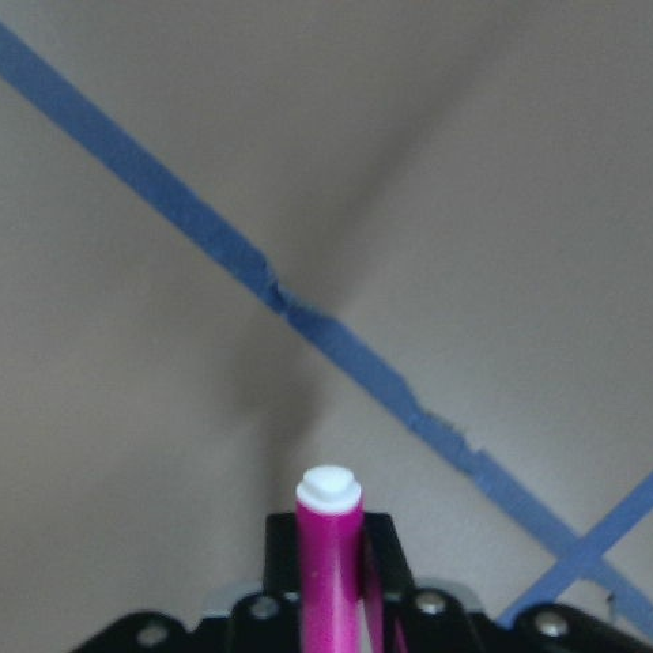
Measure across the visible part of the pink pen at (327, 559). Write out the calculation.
Actual span ≈ 1.4 cm
Opposite edges: (298, 559), (359, 559)
Apparent span = 359 - 298 = 61 px
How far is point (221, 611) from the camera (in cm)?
11.3
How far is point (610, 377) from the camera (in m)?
0.18
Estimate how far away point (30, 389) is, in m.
0.18
